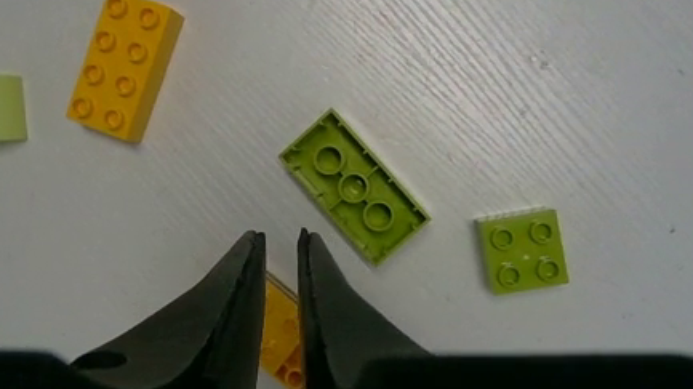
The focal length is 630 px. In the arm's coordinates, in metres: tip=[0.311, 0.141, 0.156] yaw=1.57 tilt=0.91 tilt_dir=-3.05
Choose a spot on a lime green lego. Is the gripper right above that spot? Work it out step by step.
Lime green lego: at (330, 160)
Going straight down, the gripper lands at: (326, 222)
Offset right in the image ≈ 0.002 m
Offset up in the image ≈ 0.027 m
Image right, in the arm's axes = (cos(yaw), sin(yaw)) = (cos(1.57), sin(1.57)) = (0.001, 1.000)
Image up, in the arm's axes = (-sin(yaw), cos(yaw)) = (-1.000, 0.001)
Move = offset right * image right + offset up * image up = 0.002 * (0.001, 1.000) + 0.027 * (-1.000, 0.001) = (-0.027, 0.002) m
New position = tip + move = (0.311, 0.141) + (-0.027, 0.002) = (0.284, 0.143) m
Length of the move = sqrt((-0.027)^2 + 0.002^2) = 0.027 m
Lined up (within 0.02 m)? 0.027 >= 0.02, so no
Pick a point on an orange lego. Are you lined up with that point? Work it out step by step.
Orange lego: at (138, 28)
Going straight down, the gripper lands at: (326, 222)
Offset right in the image ≈ -0.085 m
Offset up in the image ≈ 0.086 m
Image right, in the arm's axes = (cos(yaw), sin(yaw)) = (cos(1.57), sin(1.57)) = (0.001, 1.000)
Image up, in the arm's axes = (-sin(yaw), cos(yaw)) = (-1.000, 0.001)
Move = offset right * image right + offset up * image up = -0.085 * (0.001, 1.000) + 0.086 * (-1.000, 0.001) = (-0.086, -0.085) m
New position = tip + move = (0.311, 0.141) + (-0.086, -0.085) = (0.225, 0.056) m
Length of the move = sqrt((-0.086)^2 + (-0.085)^2) = 0.121 m
Lined up (within 0.02 m)? 0.121 >= 0.02, so no
